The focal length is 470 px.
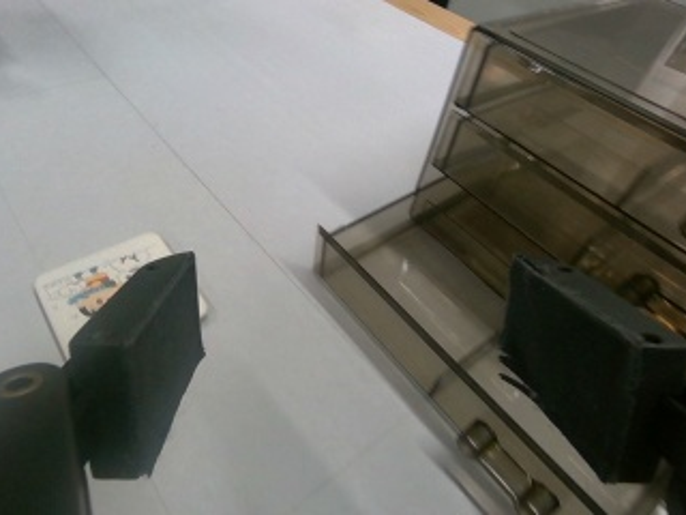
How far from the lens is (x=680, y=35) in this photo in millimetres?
212

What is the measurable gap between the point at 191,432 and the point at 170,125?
7.77 inches

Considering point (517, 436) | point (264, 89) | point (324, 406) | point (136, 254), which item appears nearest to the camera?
point (517, 436)

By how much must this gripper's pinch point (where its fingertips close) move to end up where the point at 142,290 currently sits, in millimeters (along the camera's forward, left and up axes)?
(-33, 36, 3)

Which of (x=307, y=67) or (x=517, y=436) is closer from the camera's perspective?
(x=517, y=436)

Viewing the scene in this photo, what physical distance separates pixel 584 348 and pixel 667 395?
1.3cm

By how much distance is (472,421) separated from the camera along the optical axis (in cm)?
16.6

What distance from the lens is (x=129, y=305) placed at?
75 millimetres

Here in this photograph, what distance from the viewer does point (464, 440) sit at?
16.0 cm

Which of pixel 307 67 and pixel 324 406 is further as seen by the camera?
pixel 307 67

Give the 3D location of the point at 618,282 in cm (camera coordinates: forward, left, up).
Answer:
(17.7, -10.0, -0.9)

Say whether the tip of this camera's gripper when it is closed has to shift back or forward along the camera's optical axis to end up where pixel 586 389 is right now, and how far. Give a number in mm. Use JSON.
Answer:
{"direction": "back", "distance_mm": 32}

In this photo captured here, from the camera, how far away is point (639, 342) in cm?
7.1

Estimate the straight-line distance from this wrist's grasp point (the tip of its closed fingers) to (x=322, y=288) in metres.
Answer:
0.103

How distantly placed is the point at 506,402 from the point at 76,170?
0.244 metres

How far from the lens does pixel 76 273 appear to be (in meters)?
0.192

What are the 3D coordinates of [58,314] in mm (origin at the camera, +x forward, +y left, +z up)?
(179, 114, -23)

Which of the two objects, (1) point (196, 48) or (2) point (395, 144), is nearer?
(2) point (395, 144)

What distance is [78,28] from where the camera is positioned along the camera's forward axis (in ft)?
1.151

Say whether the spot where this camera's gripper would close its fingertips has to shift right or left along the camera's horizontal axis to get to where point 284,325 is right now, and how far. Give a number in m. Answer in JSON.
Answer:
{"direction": "left", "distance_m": 0.026}

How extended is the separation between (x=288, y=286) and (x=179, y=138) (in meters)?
0.131

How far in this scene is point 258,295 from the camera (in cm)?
20.7

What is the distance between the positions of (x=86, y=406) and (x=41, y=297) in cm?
14.6

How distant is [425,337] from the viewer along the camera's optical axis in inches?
6.66

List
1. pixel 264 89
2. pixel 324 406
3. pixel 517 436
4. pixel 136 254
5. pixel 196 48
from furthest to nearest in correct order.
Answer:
pixel 196 48, pixel 264 89, pixel 136 254, pixel 324 406, pixel 517 436

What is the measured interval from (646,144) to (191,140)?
228mm

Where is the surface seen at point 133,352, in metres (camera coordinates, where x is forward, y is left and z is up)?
(0.066, 0.031, -0.014)
